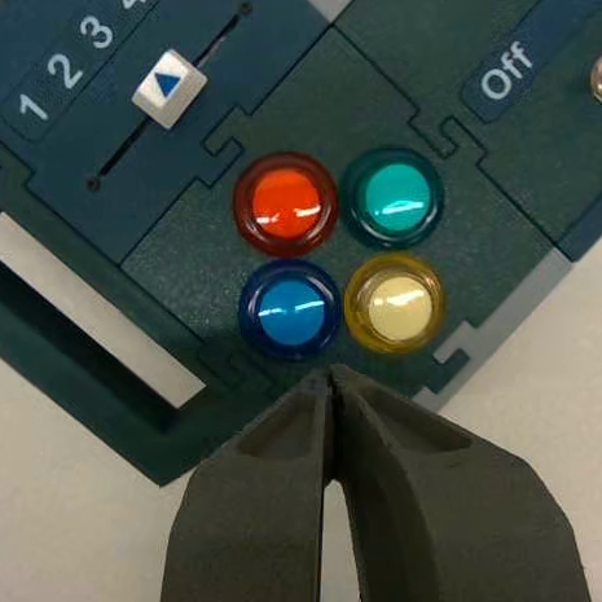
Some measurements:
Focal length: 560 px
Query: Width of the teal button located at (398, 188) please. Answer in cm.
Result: 2.0 cm.
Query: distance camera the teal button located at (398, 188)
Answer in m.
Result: 0.170 m.
